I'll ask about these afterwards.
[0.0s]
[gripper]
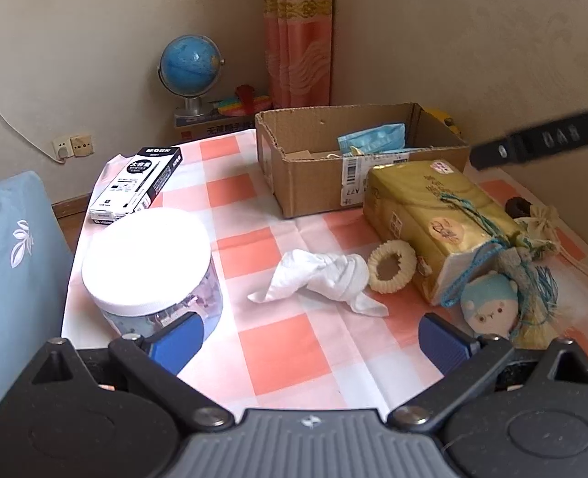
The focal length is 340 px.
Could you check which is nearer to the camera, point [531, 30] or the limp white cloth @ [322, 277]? limp white cloth @ [322, 277]
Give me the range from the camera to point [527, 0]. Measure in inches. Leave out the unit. 11.5
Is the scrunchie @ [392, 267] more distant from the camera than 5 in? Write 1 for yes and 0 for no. 1
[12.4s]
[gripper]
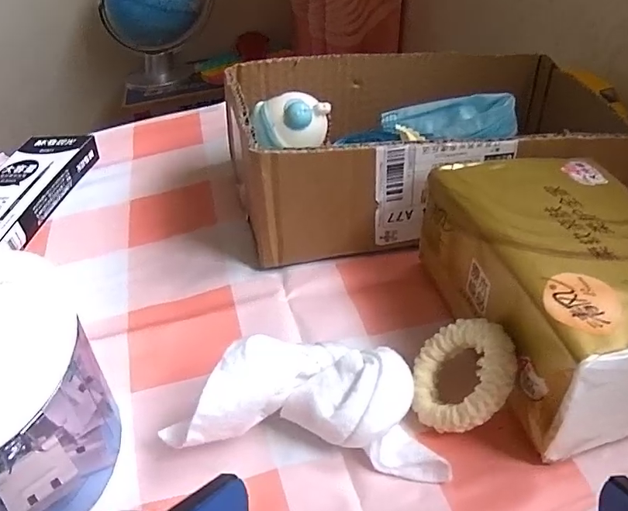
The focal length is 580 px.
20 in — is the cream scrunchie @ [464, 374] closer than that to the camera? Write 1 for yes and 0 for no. 1
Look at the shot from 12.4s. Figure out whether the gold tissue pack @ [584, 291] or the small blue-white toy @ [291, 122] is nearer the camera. gold tissue pack
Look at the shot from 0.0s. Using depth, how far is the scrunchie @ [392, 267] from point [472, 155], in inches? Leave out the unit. 4.6
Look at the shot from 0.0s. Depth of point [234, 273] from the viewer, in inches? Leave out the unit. 11.9
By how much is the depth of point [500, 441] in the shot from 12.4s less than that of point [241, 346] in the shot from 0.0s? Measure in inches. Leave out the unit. 1.5
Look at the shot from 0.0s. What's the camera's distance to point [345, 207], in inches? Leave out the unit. 14.2
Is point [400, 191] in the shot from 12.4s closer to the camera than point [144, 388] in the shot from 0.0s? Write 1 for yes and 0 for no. 0
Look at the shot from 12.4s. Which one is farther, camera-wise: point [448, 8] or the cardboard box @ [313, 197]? point [448, 8]
